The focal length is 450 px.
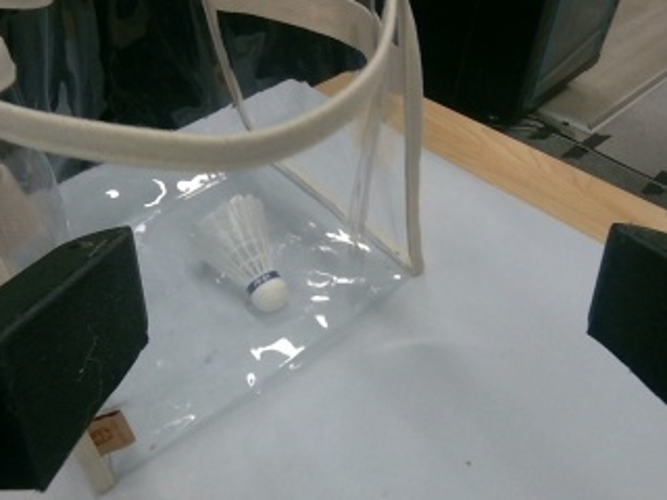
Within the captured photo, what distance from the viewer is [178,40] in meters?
0.366

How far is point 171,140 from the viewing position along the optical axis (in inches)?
4.35

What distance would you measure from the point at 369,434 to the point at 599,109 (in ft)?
6.107

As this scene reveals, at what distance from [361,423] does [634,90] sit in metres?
2.058

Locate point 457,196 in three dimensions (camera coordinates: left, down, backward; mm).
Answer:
(-108, -46, -394)

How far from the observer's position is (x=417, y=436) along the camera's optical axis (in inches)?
10.23

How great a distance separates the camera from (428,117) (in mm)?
520

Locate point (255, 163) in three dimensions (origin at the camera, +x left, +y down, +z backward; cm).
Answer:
(2.0, -2.2, -11.7)

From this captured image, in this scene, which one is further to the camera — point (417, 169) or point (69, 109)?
point (69, 109)

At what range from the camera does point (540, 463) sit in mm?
247

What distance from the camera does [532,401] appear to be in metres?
0.270

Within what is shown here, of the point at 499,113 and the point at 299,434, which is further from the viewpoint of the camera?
the point at 499,113

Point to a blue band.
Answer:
[263,280]

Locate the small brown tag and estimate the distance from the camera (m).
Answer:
[107,432], 0.228 m

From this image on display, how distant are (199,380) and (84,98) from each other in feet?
0.736

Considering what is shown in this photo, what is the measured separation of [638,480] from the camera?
0.782 ft

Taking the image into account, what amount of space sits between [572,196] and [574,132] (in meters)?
1.402

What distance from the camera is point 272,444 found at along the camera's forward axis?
0.858ft

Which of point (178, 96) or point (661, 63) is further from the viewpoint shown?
point (661, 63)
